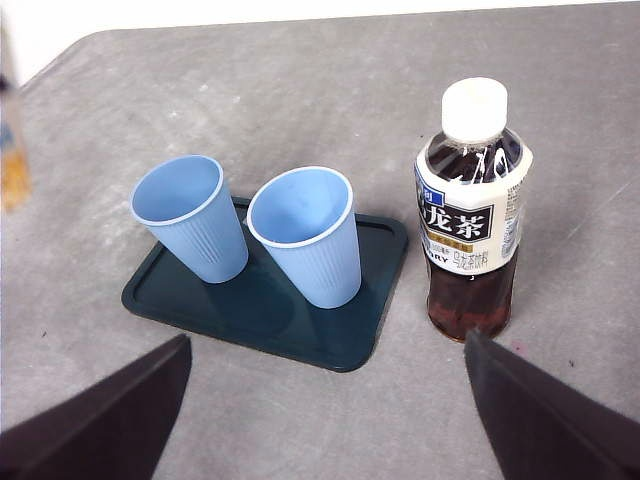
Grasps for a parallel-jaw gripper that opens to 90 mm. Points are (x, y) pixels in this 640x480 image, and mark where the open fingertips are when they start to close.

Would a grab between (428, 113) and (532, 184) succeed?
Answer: Yes

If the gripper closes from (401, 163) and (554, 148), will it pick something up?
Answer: Yes

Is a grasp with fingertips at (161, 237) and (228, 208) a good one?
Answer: No

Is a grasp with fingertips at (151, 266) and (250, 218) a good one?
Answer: No

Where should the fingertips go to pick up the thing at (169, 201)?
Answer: [[145, 237], [234, 183]]

